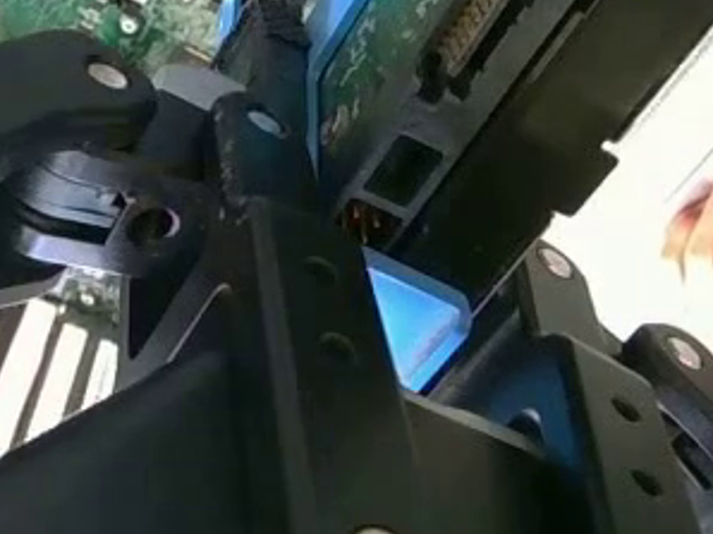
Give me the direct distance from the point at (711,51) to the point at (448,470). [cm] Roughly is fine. 41 cm
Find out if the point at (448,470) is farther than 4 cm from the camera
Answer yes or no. yes
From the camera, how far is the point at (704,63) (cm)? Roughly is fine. 45 cm
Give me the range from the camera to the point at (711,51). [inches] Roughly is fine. 18 in
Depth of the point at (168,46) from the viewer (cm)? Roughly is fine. 41 cm
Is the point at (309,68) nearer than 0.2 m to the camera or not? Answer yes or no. yes
